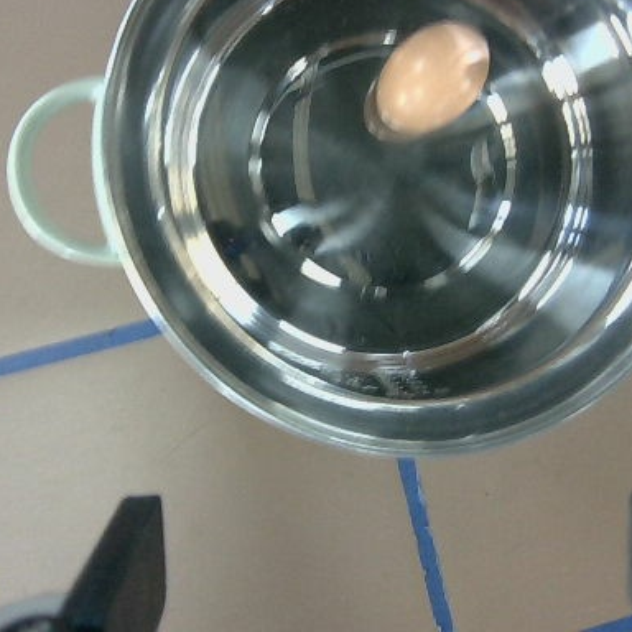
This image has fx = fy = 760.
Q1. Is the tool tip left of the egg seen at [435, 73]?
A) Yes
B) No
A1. A)

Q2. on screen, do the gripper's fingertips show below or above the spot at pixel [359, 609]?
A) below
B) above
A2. B)

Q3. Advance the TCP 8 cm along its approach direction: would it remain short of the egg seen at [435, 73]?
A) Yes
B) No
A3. A)

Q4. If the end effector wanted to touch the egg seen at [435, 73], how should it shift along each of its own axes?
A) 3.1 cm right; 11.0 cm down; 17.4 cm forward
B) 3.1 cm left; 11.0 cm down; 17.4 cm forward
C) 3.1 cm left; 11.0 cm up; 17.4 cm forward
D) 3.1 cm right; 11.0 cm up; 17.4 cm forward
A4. D)

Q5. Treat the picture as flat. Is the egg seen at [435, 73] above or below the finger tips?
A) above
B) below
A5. A)

